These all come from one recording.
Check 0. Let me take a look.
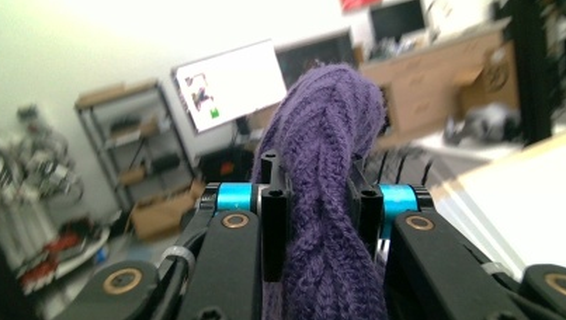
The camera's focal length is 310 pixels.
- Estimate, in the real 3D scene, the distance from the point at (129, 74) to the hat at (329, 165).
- Approximately 3.2 meters.
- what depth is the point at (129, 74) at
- Approximately 2.8 meters.
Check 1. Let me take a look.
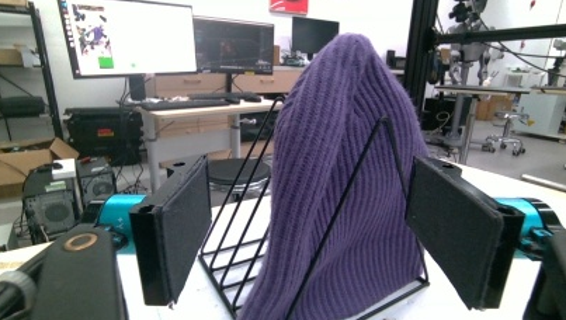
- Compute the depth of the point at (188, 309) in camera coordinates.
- Approximately 0.3 meters.
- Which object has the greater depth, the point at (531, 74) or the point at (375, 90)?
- The point at (531, 74).
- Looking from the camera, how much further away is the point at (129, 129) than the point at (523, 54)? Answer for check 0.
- Approximately 1.7 meters.
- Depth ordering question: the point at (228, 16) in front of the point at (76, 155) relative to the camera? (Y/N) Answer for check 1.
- N.
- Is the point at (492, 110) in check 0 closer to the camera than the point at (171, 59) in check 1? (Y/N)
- N.
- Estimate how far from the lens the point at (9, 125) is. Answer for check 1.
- Approximately 2.4 meters.
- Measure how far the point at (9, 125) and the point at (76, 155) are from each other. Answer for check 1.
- Approximately 0.7 meters.
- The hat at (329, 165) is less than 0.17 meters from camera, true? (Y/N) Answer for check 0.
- Y.
